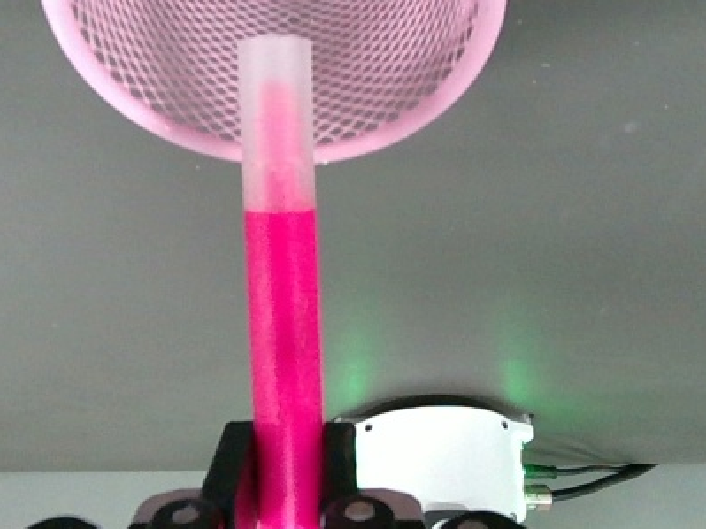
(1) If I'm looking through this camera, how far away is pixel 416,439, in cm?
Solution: 59.1cm
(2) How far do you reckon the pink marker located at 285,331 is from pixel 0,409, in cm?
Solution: 58.1cm
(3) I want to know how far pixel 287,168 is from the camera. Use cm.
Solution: 13.7cm
